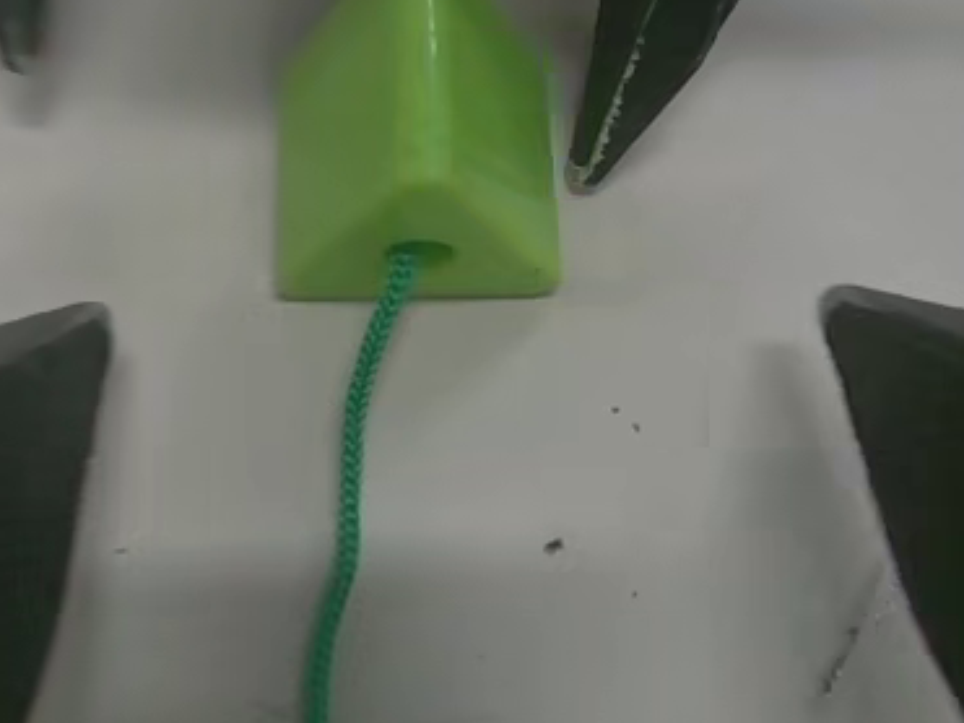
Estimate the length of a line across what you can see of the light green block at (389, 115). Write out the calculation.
Physical span ~ 3.1 cm
Opposite edges: (281, 115), (549, 115)
Span in pixels = 549 - 281 = 268 px
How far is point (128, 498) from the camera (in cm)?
10.7
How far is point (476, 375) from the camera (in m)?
0.116
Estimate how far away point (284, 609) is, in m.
0.103
